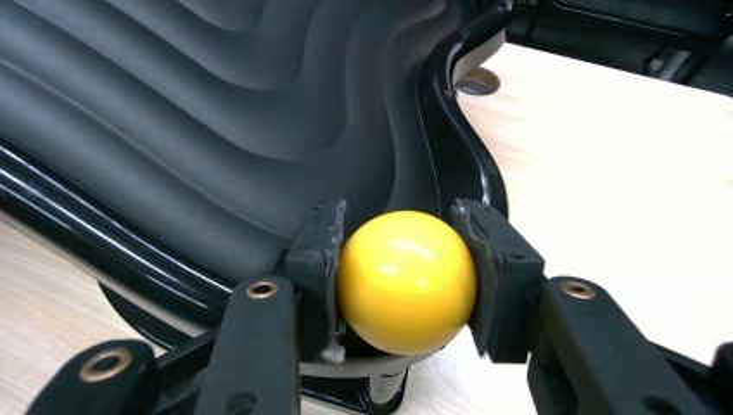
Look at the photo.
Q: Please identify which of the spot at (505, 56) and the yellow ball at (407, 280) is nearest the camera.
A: Looks like the yellow ball at (407, 280).
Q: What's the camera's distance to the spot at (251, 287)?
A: About 71 mm from the camera.
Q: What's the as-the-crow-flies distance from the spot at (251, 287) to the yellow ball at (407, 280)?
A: They're about 32 mm apart.
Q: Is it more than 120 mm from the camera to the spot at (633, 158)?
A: Yes
